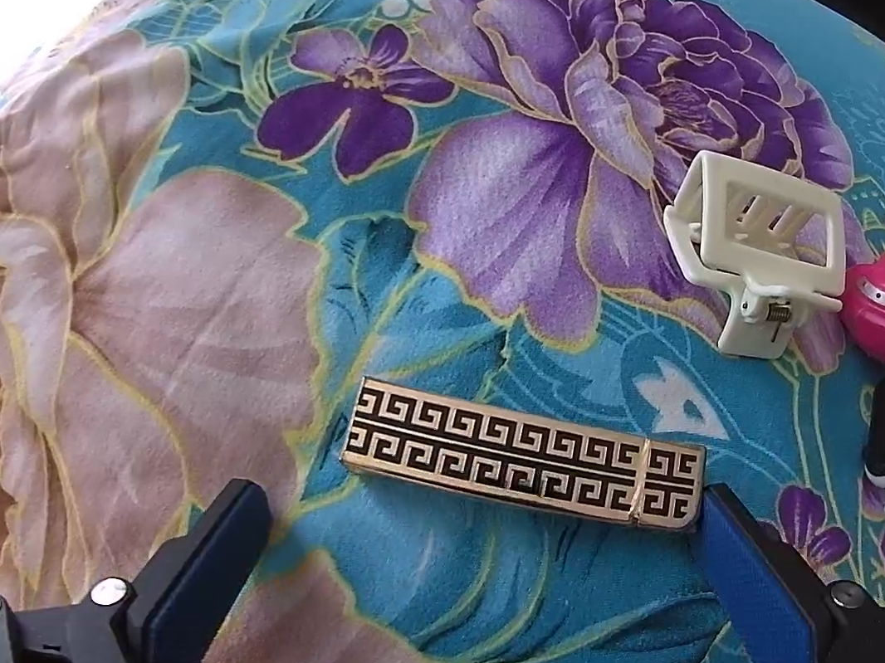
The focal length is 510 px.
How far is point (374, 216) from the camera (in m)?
0.14
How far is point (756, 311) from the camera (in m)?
0.12
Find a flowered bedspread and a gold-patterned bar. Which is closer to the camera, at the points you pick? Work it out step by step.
Flowered bedspread: pixel (393, 126), depth ~ 15.5 cm
Gold-patterned bar: pixel (421, 437), depth ~ 10.9 cm
Comparison: 10.9 < 15.5
Closer to the camera: gold-patterned bar
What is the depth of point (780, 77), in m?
0.19
